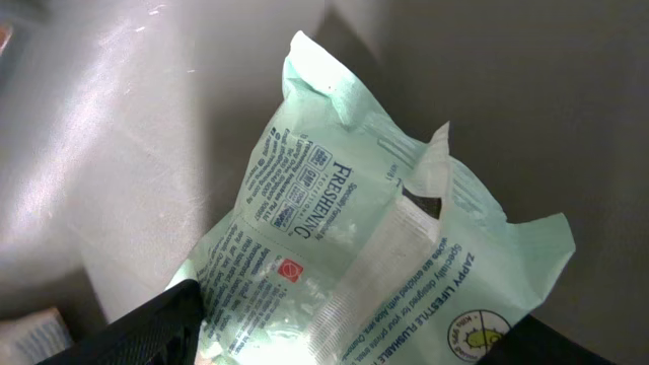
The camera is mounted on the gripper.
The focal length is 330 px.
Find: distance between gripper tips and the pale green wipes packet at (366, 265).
around 2.7 cm
